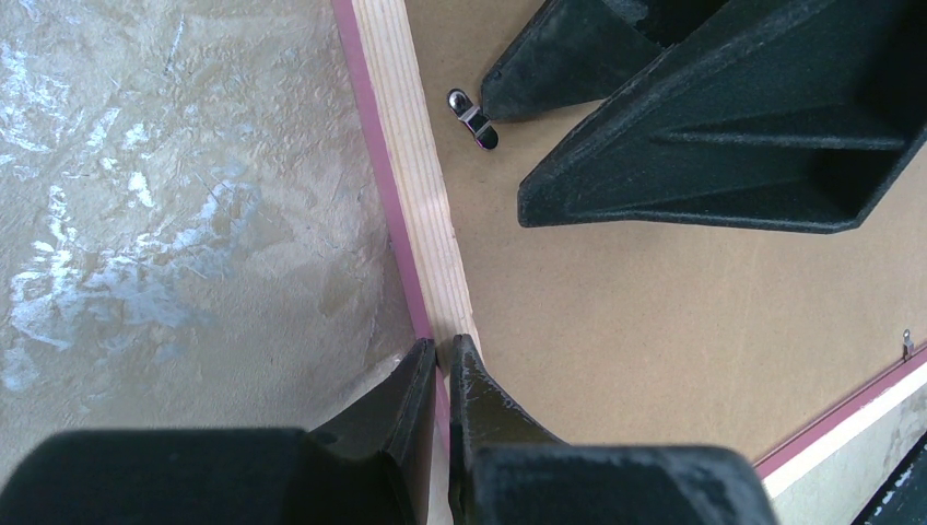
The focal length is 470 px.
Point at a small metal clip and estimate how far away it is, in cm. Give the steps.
Pixel: (468, 112)
Opposite edges: (451, 90), (495, 146)
Size in pixels = √((495 - 451)² + (146 - 90)²) = 71 px
Real size ≈ 2.3 cm
Depth = focal length · real size / size in pixels = 470 · 2.3 / 71 = 15.2 cm
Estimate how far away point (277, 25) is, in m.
0.14
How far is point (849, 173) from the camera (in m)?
0.11
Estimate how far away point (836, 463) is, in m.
0.30
